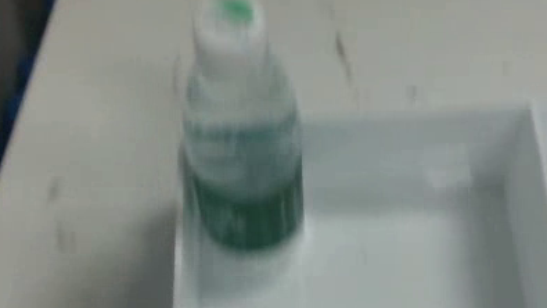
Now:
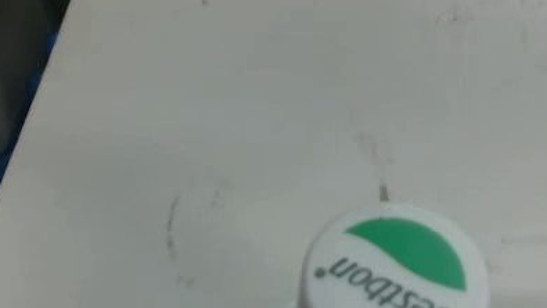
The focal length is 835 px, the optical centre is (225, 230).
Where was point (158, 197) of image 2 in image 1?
[164, 56]
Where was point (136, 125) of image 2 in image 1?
[144, 4]
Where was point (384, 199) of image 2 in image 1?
[340, 52]
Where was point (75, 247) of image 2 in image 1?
[101, 95]
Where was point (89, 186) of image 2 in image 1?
[109, 51]
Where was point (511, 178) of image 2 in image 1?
[437, 29]
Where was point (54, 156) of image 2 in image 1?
[80, 29]
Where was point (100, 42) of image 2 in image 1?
out of view
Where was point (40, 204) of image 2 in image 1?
[71, 65]
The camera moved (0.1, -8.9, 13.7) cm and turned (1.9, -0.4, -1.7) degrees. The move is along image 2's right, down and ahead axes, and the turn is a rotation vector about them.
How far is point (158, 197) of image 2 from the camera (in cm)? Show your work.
Match in image 1: (164, 56)
Lens distortion: small
With the camera's turn undone = (164, 56) rotated by (-1.9, 0.4, 1.7) degrees = (175, 83)
Disparity in y = 83 - 197 = -114 px
Pixels from centre = 83 - 230 = -147 px
Depth = (focal length × move down - pixels from centre × move ahead) / disparity = (835 × (-8.9) - (-147) × 13.7) / (-114) = (-7431.5 - (-2013.9)) / (-114) = -5417.6 / (-114) = 47.5 cm
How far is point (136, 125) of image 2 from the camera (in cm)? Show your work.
Match in image 1: (144, 4)
Lens distortion: small
With the camera's turn undone = (144, 4) rotated by (-1.9, 0.4, 1.7) degrees = (157, 31)
Disparity in y = 31 - 125 = -94 px
Pixels from centre = 31 - 230 = -199 px
Depth = (focal length × move down - pixels from centre × move ahead) / disparity = (835 × (-8.9) - (-199) × 13.7) / (-94) = (-7431.5 - (-2726.3)) / (-94) = -4705.2 / (-94) = 50.1 cm
